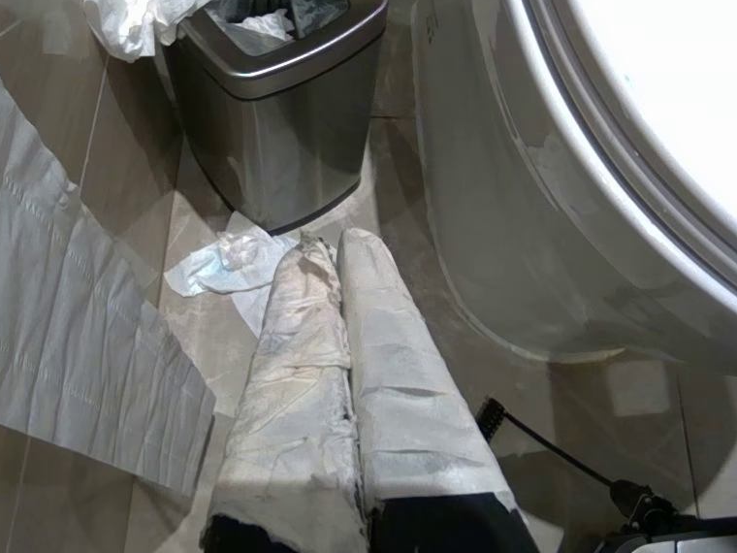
distance from the spot at pixel column 675, row 177 to the waste bin near column 272, row 97 in m? Return JSON.
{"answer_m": 0.378}
Check: the waste bin near column 272, row 97 nearer than 1 meter to camera? Return JSON.
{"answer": true}
Which is the closer of the two, the spot at pixel column 176, row 8 or the spot at pixel column 639, row 431? Return JSON.
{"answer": "spot at pixel column 176, row 8"}
Estimate depth: the spot at pixel column 732, row 18. In m, please. Return JSON.
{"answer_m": 0.382}
From the spot at pixel column 579, row 409, how far is the spot at pixel column 725, row 58 in m? Return JSON.
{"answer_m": 0.440}
